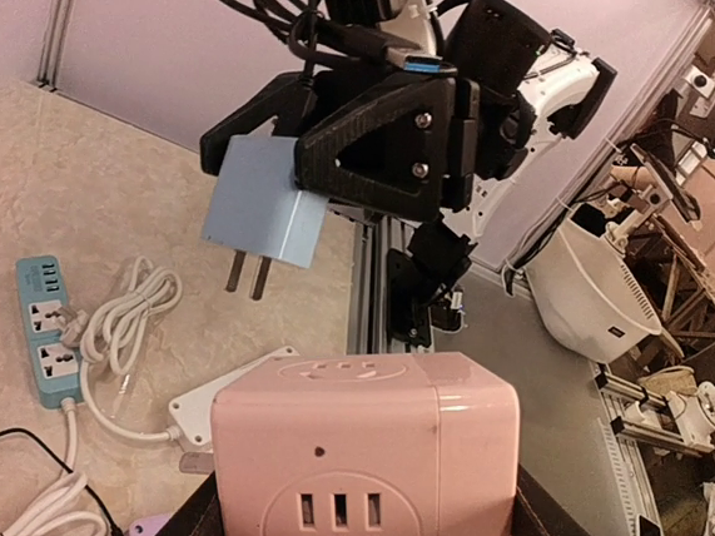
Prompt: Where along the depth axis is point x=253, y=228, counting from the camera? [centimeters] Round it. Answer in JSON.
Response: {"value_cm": 15}

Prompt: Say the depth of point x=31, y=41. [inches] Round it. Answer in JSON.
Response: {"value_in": 23}

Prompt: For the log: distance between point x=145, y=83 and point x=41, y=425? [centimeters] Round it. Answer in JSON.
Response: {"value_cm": 63}

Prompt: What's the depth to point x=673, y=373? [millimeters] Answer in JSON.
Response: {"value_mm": 1386}

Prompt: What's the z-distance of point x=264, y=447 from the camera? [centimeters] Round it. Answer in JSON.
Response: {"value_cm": 7}

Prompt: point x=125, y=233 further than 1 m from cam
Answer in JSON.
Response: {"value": false}

